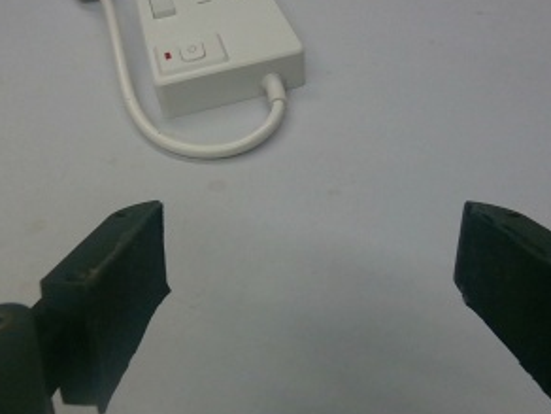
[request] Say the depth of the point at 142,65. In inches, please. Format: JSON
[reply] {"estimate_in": 10.4}
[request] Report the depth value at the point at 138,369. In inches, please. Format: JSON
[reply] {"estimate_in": 6.2}
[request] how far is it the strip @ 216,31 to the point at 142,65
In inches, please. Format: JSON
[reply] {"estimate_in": 2.3}
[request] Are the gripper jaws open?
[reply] Yes, the two jaws are spread well apart.
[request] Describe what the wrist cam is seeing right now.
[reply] Two dark gripper fingers are open at the left and right edges, over a plain pale surface. A white power strip with a cord looping from its end is partly in view at the top left. The space between the fingers is empty.
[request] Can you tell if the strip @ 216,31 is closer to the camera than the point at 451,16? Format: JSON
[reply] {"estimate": true}
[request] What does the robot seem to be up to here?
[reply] It's not clear from this one frame, but it may be about to reach for the power strip or its cord.
